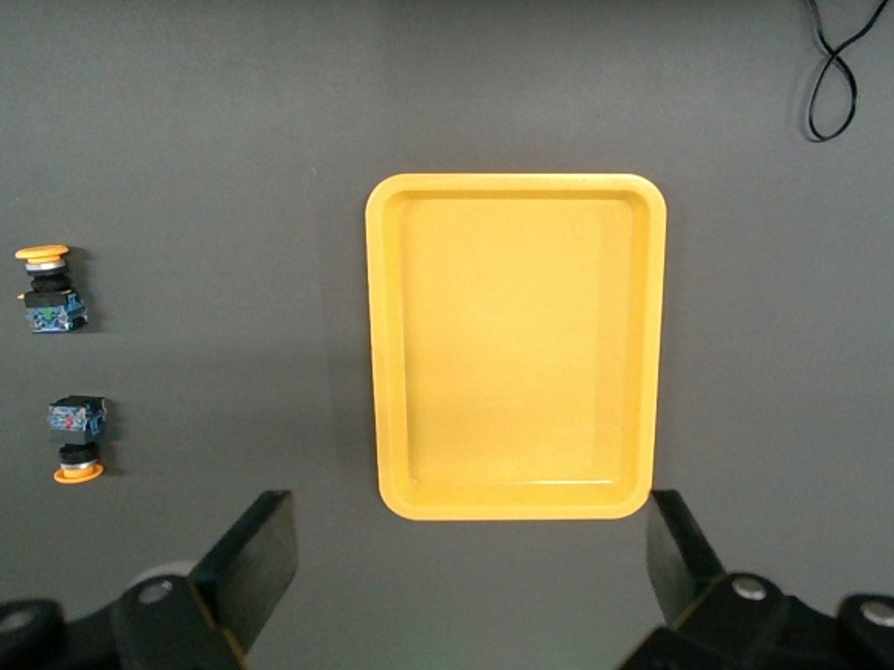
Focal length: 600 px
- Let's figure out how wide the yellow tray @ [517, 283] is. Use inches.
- ~10.3 inches
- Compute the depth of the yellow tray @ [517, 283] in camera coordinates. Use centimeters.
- ~56.6 centimeters
